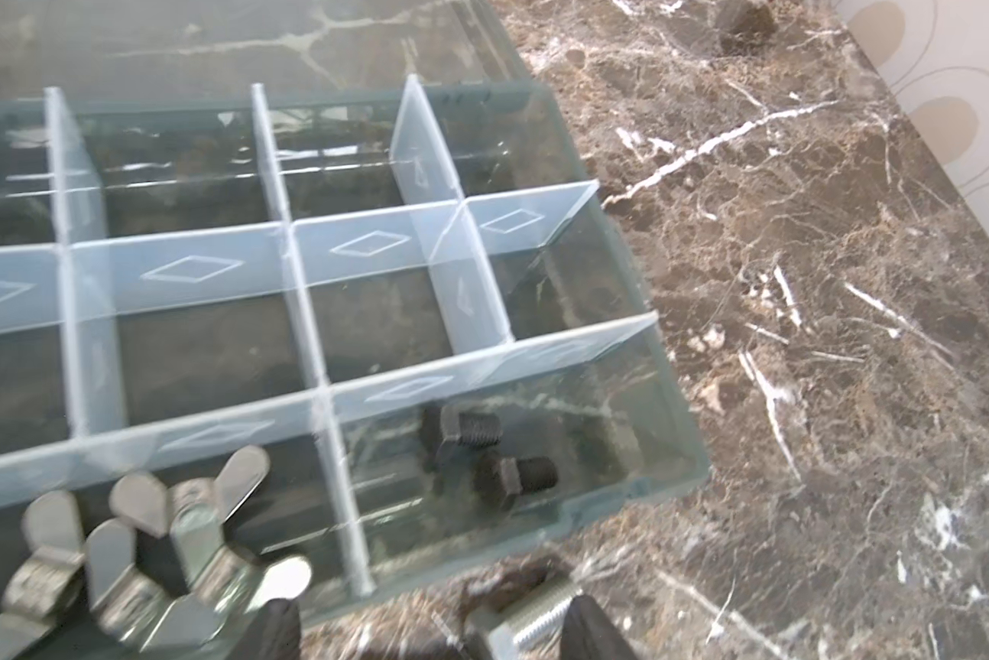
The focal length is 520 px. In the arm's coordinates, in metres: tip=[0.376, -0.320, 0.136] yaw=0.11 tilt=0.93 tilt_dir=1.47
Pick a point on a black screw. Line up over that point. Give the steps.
Black screw: at (507, 476)
Going straight down, the gripper lands at: (365, 612)
Offset right in the image: about 0.060 m
Offset up in the image: about 0.045 m
Image right, in the arm's axes = (cos(yaw), sin(yaw)) = (cos(0.11), sin(0.11)) = (0.994, 0.110)
Image up, in the arm's axes = (-sin(yaw), cos(yaw)) = (-0.110, 0.994)
Move = offset right * image right + offset up * image up = 0.060 * (0.994, 0.110) + 0.045 * (-0.110, 0.994) = (0.055, 0.051) m
Goal = tip + move = (0.376, -0.320) + (0.055, 0.051) = (0.431, -0.269) m
Distance to move = sqrt(0.055^2 + 0.051^2) = 0.075 m
Lined up already (within 0.02 m)? 0.075 >= 0.02, so no
